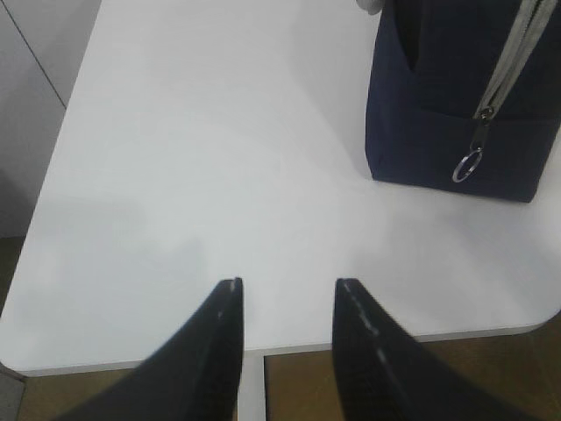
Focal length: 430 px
**Question:** Which of the spot at 469,199 and the lunch bag at 465,97 is at the front, depth-wise? Use a full sentence.
**Answer:** Measured from the camera, the closer of the spot at 469,199 and the lunch bag at 465,97 is the lunch bag at 465,97.

**Question:** Determine whether the spot at 273,148 is located at a distance greater than 35 cm from the camera.
**Answer:** yes

**Question:** Need depth of the spot at 115,22 from the camera. Measure in centimetres. No need to be exact. Use a full sentence.
**Answer:** The camera is separated from the spot at 115,22 by 61 cm.

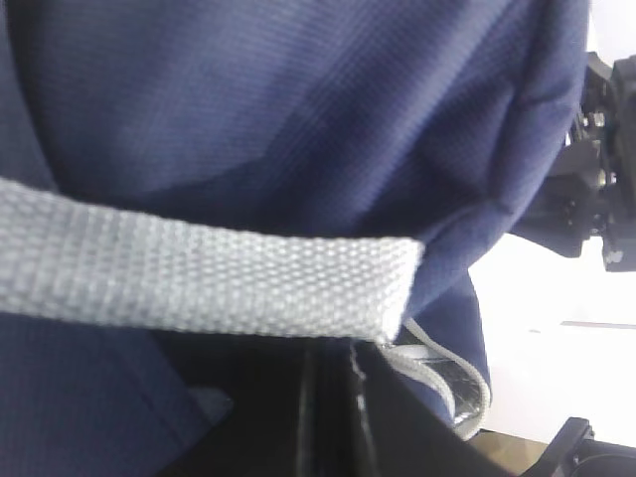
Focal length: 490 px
**Question:** Which of the spot at 311,151 and the spot at 613,433 is at the front, depth-wise? Use a full sentence.
**Answer:** Measured from the camera, the closer of the spot at 311,151 and the spot at 613,433 is the spot at 311,151.

**Question:** Determine whether the spot at 104,411 is located at a distance greater than 20 cm from the camera.
**Answer:** no

**Question:** Need depth of the spot at 312,210 from the camera. Measure in centimetres. No need to be exact. Use a full sentence.
**Answer:** The camera is separated from the spot at 312,210 by 11 cm.

